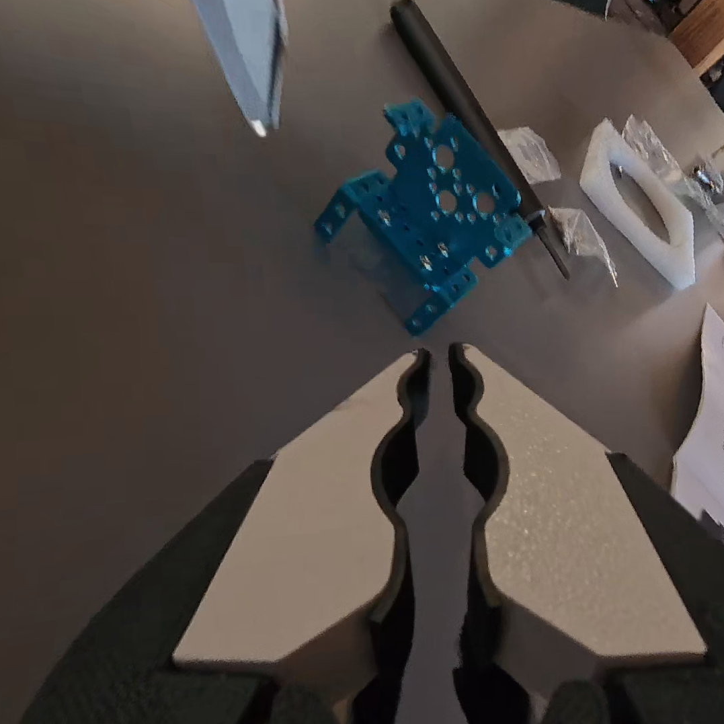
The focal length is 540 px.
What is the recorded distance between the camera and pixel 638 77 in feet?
2.086

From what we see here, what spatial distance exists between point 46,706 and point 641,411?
11.24 inches

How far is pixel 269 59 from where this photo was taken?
152 millimetres

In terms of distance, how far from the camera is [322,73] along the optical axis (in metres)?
0.275

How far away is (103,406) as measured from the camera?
0.485ft

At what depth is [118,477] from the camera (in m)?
0.141

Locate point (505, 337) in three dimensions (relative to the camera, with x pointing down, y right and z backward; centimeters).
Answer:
(-1.1, 6.9, -24.6)

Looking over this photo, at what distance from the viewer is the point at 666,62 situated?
775 millimetres

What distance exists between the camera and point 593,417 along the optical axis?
0.822 ft

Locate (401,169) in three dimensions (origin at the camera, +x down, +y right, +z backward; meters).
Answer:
(-0.070, 0.017, -0.204)

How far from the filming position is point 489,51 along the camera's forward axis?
0.405 m

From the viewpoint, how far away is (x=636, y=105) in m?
0.571

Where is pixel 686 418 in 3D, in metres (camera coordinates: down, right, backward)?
(0.034, 0.199, -0.300)
